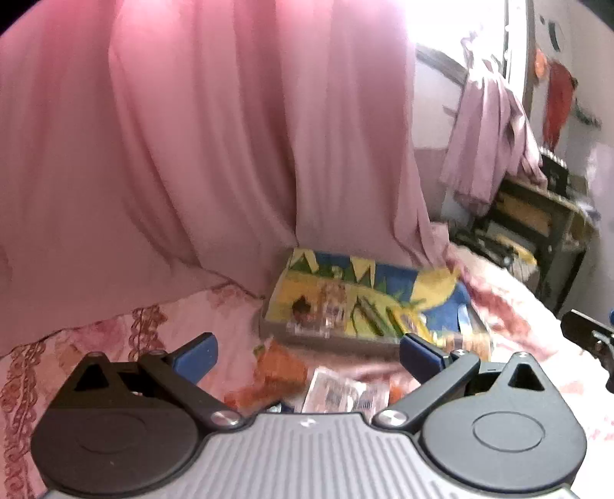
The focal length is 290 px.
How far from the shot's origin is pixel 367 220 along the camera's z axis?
0.614 meters

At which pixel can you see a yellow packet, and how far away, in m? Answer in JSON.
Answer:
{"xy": [407, 319], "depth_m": 0.430}

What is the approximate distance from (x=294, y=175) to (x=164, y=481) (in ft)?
1.688

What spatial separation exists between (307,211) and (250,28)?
1.229 ft

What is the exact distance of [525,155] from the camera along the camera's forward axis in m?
0.660

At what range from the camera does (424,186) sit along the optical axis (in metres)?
0.762

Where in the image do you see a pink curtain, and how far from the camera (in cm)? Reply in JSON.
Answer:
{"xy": [230, 154], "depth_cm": 43.1}

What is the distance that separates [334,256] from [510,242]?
0.548 metres

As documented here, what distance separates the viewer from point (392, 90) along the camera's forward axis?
0.445m

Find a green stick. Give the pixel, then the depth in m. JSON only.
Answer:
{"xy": [368, 311], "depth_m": 0.455}

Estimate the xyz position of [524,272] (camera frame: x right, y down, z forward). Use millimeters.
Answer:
(524, 12, 552)

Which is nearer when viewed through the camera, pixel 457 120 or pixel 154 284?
pixel 154 284

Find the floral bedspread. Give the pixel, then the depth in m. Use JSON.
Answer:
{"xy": [115, 338], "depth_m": 0.290}

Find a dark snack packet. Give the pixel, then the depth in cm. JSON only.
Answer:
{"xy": [303, 307], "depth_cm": 41.1}

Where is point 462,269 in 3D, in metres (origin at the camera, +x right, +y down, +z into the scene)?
(0.335, 0.004, 0.558)

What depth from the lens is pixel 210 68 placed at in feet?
1.107

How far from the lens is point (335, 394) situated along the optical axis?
0.981 feet

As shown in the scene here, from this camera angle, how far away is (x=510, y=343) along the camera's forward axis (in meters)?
0.414

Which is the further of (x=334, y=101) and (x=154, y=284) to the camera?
(x=334, y=101)

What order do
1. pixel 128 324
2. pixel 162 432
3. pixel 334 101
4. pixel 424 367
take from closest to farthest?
pixel 162 432
pixel 424 367
pixel 128 324
pixel 334 101

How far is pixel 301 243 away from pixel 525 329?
48.4 cm

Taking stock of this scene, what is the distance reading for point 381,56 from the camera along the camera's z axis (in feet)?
1.348

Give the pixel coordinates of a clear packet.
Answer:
(332, 307)
